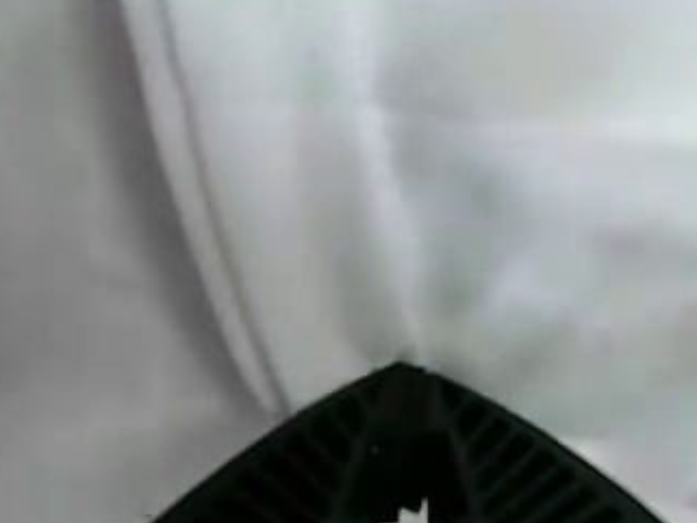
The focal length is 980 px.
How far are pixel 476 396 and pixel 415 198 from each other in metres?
0.028

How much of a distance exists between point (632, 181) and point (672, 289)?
0.67 inches

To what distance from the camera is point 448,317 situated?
140 millimetres

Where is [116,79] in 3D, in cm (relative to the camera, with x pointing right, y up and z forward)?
(-2.8, 2.2, 12.3)

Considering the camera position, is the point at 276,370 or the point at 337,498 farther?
the point at 276,370

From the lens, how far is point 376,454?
5.05 inches

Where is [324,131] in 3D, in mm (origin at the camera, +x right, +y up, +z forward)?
(-3, 18, 133)

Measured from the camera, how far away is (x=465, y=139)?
13.1 cm

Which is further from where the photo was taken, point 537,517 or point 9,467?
point 9,467

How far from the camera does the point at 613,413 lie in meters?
0.139

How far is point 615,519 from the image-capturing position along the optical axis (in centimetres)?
11.1

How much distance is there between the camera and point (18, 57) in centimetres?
12.1

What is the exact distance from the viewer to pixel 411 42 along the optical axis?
0.128 m

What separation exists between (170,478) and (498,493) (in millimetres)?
45

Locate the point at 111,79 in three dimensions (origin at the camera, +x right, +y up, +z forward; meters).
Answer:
(-0.028, 0.022, 0.122)

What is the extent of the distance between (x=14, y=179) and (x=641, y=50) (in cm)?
7.7

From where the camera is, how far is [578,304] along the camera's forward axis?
5.34 inches

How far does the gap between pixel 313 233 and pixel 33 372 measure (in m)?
0.040

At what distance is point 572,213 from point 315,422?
0.146 ft

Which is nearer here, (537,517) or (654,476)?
(537,517)

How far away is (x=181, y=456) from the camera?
134 millimetres
